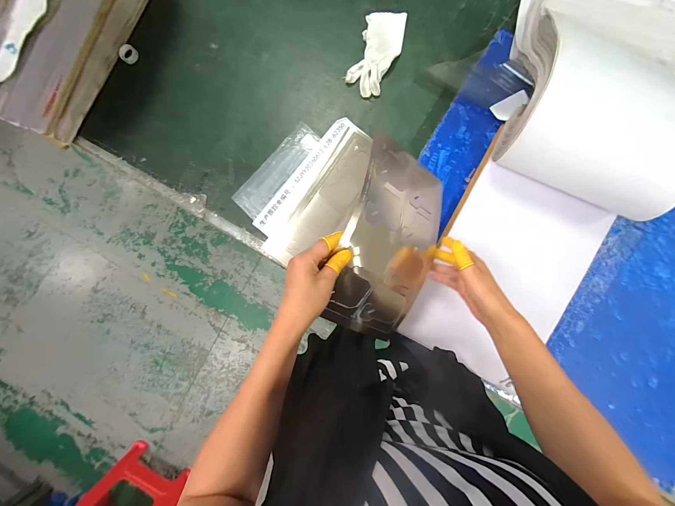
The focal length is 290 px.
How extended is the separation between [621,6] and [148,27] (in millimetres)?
977

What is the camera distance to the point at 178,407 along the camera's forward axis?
1432 millimetres

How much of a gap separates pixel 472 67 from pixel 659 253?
507 mm

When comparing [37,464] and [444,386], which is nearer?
[444,386]

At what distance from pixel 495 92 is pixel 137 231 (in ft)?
5.49

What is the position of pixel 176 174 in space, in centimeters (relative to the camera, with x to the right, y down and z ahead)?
(-35.4, -17.3, 64.0)

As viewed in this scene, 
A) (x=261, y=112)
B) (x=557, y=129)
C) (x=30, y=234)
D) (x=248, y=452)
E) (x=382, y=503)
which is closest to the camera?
(x=382, y=503)

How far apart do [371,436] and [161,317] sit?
159.1cm

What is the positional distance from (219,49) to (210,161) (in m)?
0.24

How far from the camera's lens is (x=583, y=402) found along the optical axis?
332mm

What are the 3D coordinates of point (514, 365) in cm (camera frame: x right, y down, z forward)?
(23.1, 14.7, 37.9)

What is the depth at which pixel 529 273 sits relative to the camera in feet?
1.82

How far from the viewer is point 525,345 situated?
14.51 inches

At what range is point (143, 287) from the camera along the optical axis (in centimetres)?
152.1

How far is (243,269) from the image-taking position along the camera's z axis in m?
1.45

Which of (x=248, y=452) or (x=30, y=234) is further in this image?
(x=30, y=234)

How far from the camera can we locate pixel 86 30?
0.57 metres

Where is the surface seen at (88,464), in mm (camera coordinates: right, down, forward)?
(-1216, 1037, 1421)

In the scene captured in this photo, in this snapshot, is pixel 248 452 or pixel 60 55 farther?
pixel 60 55

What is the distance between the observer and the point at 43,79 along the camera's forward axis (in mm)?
531

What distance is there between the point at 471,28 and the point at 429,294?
21.26 inches

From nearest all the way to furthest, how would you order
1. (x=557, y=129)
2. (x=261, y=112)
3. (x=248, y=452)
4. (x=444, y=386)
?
(x=248, y=452) < (x=444, y=386) < (x=557, y=129) < (x=261, y=112)

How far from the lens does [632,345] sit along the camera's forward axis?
554mm
